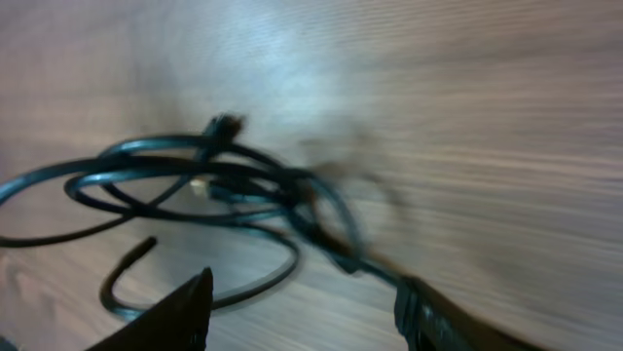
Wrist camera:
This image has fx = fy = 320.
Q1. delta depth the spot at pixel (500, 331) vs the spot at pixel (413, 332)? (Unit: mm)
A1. ~63 mm

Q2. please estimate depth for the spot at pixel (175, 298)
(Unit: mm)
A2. ~74 mm

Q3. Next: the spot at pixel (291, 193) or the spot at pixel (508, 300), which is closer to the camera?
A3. the spot at pixel (508, 300)

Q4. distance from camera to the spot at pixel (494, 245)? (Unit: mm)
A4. ~143 mm

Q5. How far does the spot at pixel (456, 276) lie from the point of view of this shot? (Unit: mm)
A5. ~155 mm

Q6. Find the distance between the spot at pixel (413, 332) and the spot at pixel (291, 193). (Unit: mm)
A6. ~113 mm

